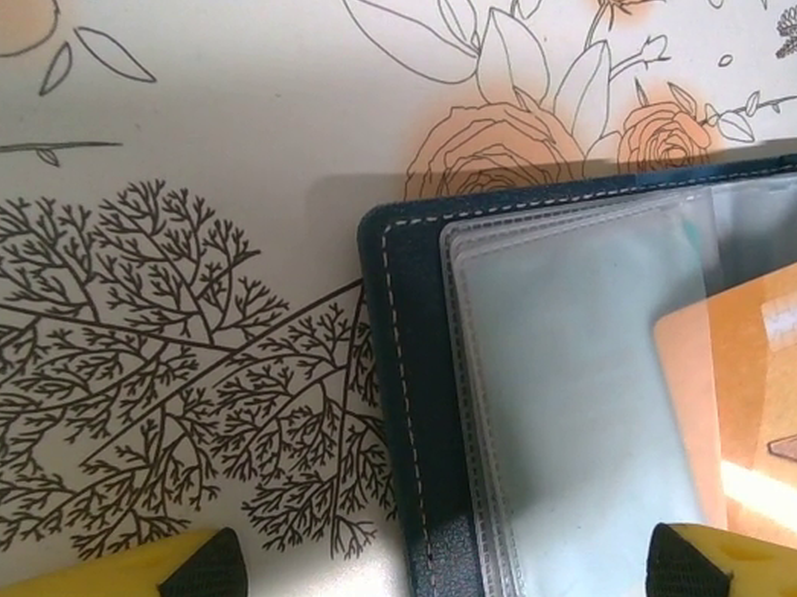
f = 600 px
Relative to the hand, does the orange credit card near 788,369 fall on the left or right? right
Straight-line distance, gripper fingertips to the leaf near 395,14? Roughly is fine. around 3 inches
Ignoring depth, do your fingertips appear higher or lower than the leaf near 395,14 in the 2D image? lower
